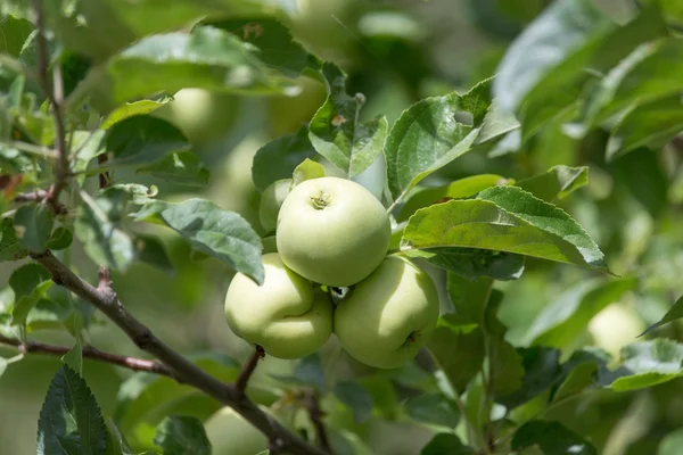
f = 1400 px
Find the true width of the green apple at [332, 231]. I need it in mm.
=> My estimate is 58 mm.
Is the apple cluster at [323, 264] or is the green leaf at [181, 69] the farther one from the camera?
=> the apple cluster
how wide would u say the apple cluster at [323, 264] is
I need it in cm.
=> Approximately 11.2 cm.
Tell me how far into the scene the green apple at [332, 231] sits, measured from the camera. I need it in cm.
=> Maybe 72.6 cm.
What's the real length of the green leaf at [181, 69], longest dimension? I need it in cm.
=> around 10.0 cm
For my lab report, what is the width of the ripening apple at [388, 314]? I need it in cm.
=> Looks like 5.8 cm.
